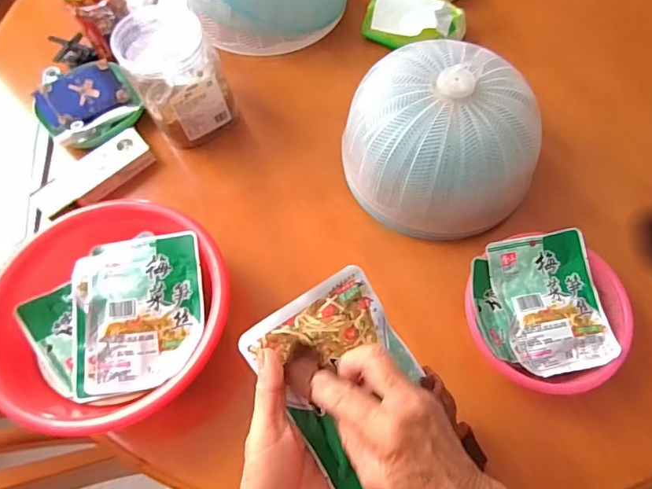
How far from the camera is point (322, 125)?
25.37 inches

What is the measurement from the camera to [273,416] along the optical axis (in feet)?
1.045

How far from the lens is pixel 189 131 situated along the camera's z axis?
0.627m

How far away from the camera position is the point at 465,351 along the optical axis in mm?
504

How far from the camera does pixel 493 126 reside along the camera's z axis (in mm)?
481

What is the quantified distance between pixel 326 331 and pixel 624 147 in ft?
1.702

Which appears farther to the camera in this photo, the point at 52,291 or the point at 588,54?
the point at 588,54

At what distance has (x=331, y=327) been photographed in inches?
14.26

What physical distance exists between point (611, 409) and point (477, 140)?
1.058ft

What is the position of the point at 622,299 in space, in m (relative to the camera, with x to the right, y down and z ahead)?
(0.315, 0.058, 0.466)

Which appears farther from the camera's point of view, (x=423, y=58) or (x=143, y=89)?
(x=143, y=89)

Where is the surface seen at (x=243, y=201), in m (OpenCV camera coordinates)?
(-0.103, -0.055, 0.616)

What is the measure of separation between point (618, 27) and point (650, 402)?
56.0cm

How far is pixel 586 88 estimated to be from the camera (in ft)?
2.135

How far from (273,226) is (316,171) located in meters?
0.092

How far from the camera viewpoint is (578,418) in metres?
0.470

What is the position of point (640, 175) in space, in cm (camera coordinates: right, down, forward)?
(41.5, -9.1, 57.4)

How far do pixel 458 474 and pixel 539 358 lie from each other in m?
0.235

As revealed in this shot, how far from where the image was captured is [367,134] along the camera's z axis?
525 mm

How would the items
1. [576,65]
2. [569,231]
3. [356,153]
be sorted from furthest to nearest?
[576,65], [356,153], [569,231]

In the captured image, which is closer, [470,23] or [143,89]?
[143,89]

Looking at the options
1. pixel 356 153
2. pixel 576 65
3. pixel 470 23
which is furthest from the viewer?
pixel 470 23

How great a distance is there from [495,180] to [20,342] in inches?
20.14
